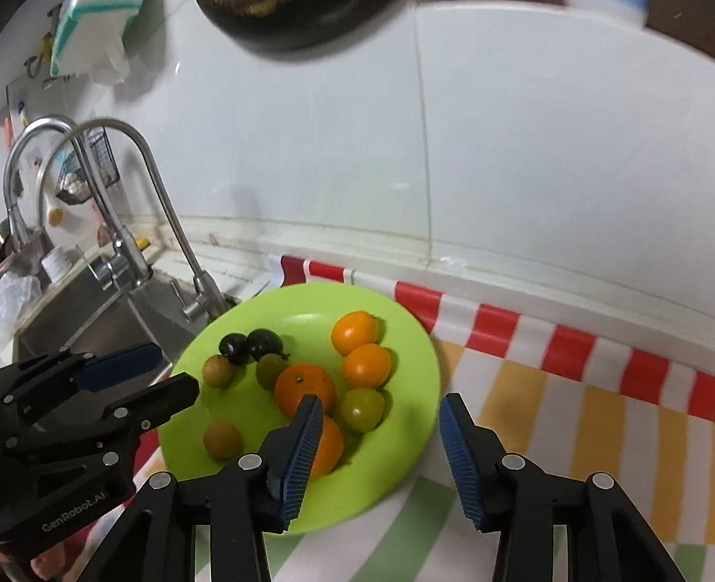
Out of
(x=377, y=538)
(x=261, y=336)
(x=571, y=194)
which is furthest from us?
(x=261, y=336)

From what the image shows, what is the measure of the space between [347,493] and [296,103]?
28.4 cm

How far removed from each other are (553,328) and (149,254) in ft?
2.128

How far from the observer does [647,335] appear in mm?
163

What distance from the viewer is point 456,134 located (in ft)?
0.612

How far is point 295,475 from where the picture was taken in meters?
0.076

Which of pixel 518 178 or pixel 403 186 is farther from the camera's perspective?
pixel 403 186

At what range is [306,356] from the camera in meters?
0.248

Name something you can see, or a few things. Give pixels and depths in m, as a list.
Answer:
- striped cloth (607, 425): 0.153 m
- lime green plate (402, 333): 0.234 m

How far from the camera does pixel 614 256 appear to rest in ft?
0.550

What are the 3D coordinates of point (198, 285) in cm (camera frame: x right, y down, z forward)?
(-17.1, -0.9, 31.1)

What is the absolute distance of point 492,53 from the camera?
0.139 meters

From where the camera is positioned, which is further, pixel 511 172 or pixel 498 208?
pixel 498 208

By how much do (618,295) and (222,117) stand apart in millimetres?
400

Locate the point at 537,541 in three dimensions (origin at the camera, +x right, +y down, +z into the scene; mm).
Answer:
(36, 50, 42)

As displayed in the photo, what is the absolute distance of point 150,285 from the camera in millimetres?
455

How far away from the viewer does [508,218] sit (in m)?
0.203

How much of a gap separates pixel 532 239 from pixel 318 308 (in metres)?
0.184
